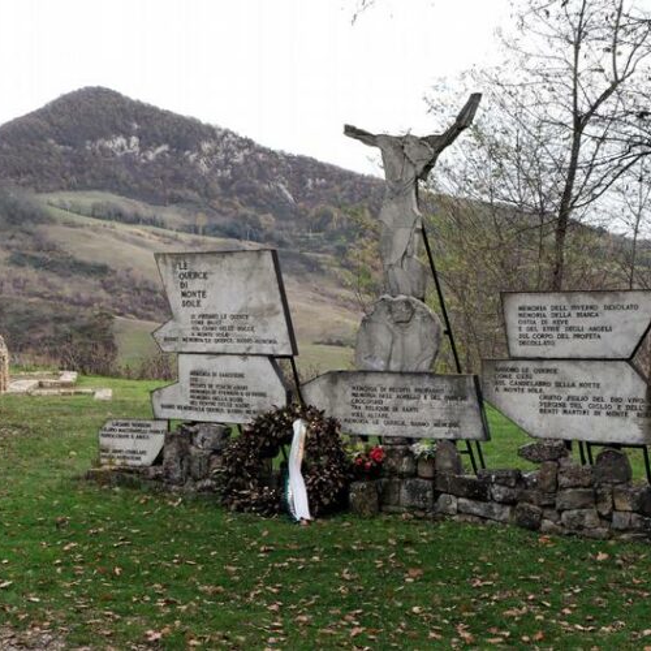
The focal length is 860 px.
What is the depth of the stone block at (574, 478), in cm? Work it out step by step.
Edges: (558, 476), (594, 476)
Physical size ≈ 36.9 cm
Apparent size = 594 − 558 = 36 px
Distance from the camera = focal length × physical size ÷ apparent size = 860 × 36.9 ÷ 36 = 881.5 cm
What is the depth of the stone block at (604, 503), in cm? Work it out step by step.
Edges: (604, 484), (604, 518)
Physical size ≈ 34.7 cm
Apparent size = 518 − 484 = 34 px
Distance from the camera = focal length × physical size ÷ apparent size = 860 × 34.7 ÷ 34 = 877.7 cm
